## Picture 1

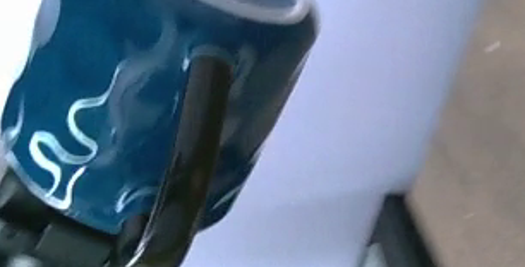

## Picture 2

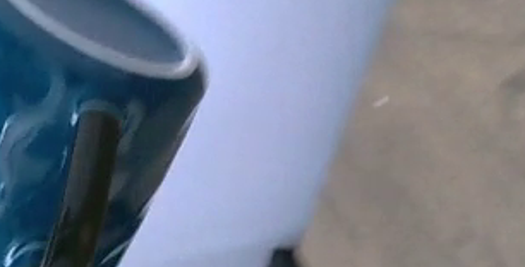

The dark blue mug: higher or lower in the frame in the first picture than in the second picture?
higher
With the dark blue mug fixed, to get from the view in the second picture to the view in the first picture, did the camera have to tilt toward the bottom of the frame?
yes
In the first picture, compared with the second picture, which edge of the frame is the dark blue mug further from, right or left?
left
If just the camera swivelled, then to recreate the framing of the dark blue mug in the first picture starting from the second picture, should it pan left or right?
left
